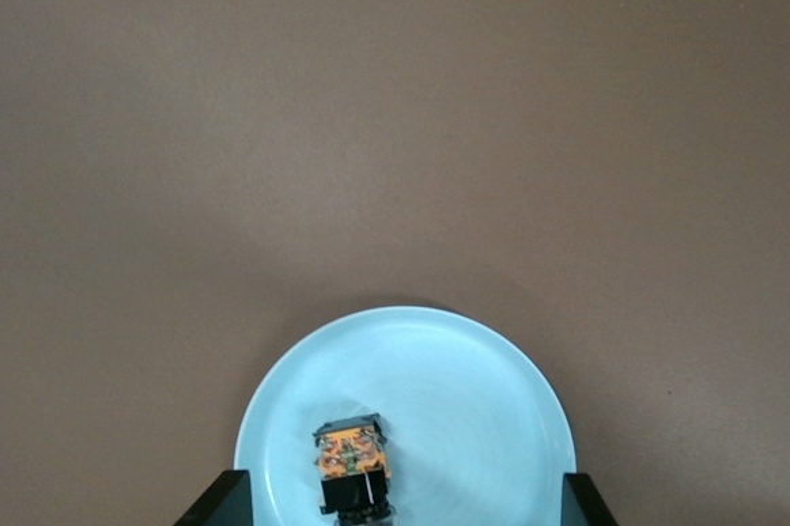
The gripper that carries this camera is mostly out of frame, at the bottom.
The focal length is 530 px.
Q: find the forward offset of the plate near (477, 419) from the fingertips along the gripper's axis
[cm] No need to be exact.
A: 14 cm
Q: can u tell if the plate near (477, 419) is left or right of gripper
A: right
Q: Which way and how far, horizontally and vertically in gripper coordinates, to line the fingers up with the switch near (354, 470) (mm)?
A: 34 mm to the left, 35 mm down
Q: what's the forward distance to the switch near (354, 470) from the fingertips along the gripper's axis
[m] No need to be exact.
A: 0.11 m
